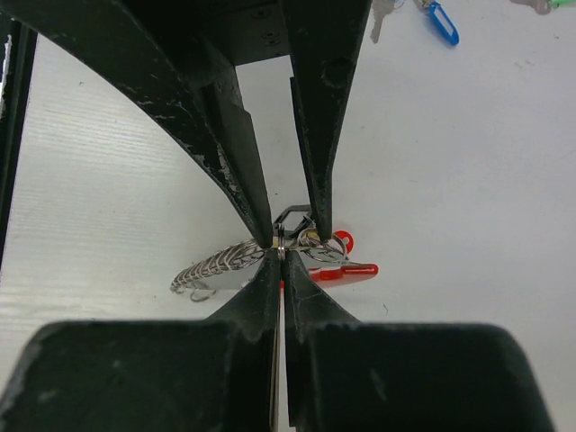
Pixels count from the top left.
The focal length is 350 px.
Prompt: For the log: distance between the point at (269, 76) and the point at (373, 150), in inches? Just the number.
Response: 4.5

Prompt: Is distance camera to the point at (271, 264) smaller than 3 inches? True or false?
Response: False.

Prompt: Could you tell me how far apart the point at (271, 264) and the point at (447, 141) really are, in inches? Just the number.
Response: 11.4

